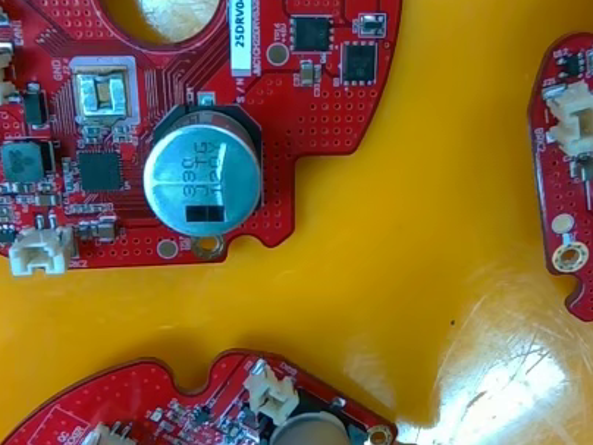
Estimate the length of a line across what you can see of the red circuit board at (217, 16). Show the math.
Real size ~ 5.9 cm
Edges: (8, 16), (399, 16)
Size in the image = 399 - 8 = 391 px
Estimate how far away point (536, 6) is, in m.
0.092
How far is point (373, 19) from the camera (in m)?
0.091
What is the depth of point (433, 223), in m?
0.103
